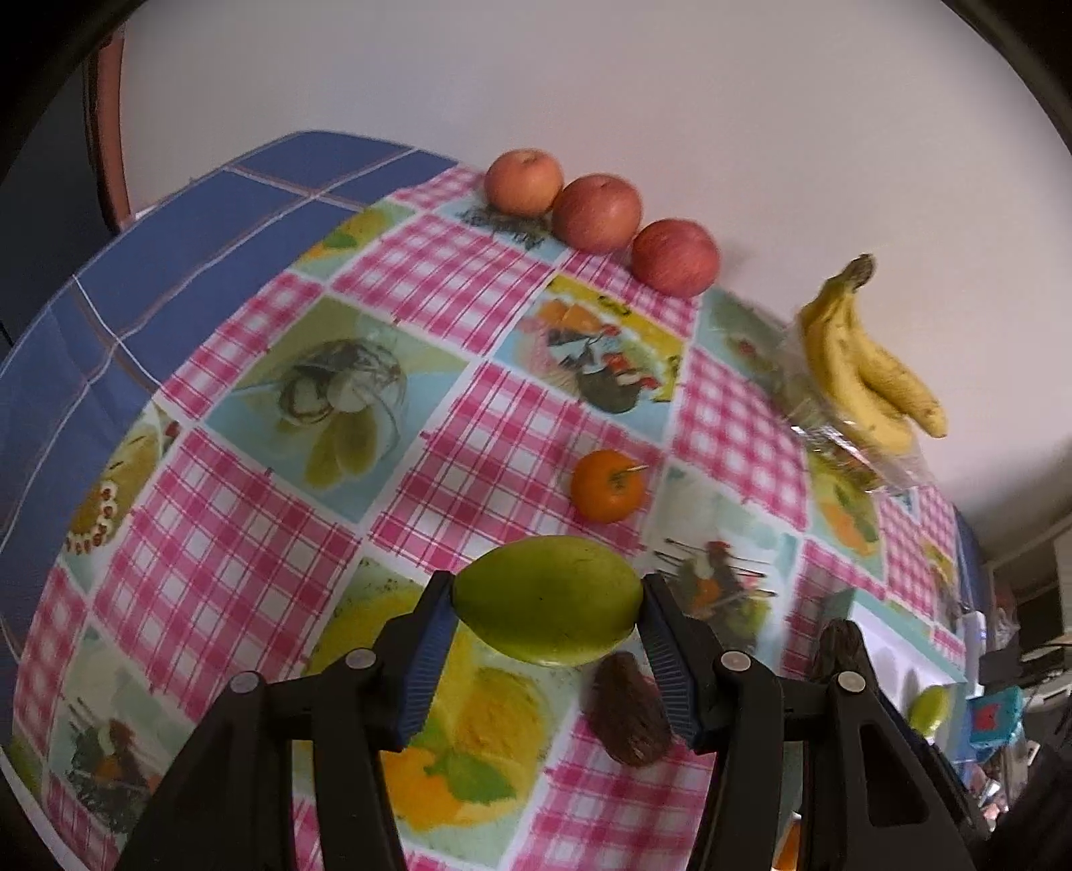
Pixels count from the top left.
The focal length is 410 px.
Wider than 5 centimetres? I mean the small orange located at <608, 482>. Return a boolean. Answer: false
Can you tell how far the small orange located at <608, 482> is from the camera, in cm? Answer: 18.9 centimetres
Which is nearer in depth, the green fruit located at <549, 600> or the dark brown fruit located at <627, 718>? Answer: the green fruit
